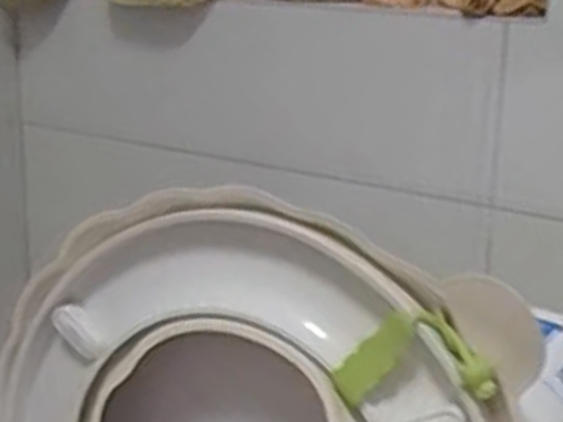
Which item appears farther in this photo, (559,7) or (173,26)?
(173,26)

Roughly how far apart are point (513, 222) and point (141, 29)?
1.390 feet

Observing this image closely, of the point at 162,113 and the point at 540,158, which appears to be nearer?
the point at 540,158

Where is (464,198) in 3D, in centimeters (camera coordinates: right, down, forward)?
(15.8, -1.1, 84.5)

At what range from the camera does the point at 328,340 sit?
645 mm

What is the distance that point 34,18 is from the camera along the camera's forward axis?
3.603ft

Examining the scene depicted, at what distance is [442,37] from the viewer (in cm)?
84.9

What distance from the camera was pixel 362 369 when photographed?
21.03 inches

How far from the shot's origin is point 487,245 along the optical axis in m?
0.85

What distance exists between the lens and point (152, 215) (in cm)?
60.3

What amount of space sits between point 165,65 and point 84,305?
436 mm

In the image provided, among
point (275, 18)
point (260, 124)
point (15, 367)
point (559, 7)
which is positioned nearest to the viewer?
point (15, 367)

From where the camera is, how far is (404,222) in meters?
0.88

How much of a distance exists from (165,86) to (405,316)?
0.59m

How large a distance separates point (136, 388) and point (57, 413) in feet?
0.31

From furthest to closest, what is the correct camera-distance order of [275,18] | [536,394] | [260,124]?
[260,124], [275,18], [536,394]

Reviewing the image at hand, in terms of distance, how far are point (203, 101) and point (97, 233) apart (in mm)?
456

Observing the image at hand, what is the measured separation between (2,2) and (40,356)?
557 millimetres

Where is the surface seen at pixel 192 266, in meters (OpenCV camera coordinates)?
(-0.058, 0.036, 0.633)

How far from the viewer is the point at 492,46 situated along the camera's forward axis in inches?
31.51

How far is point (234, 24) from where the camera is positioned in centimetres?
98.5

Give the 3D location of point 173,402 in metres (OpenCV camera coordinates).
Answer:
(-0.070, 0.123, 0.634)
